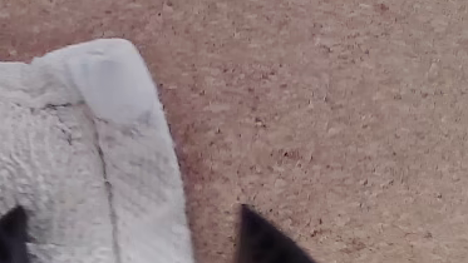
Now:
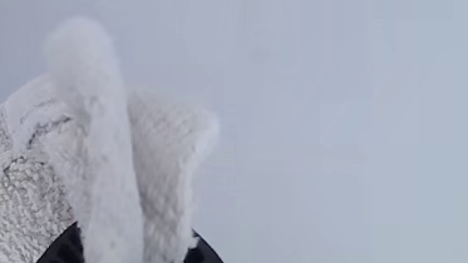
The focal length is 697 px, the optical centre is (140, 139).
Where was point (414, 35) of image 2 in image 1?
out of view
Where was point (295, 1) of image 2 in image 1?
out of view
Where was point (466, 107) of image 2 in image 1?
out of view
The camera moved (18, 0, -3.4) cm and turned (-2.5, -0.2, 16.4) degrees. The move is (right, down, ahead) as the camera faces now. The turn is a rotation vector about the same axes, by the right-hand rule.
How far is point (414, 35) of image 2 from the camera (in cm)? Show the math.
Match in image 1: out of view, so can't triangulate
Estimated depth ~ 16.0 cm
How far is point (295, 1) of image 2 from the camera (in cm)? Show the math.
Match in image 1: out of view, so can't triangulate
Estimated depth ~ 16.2 cm
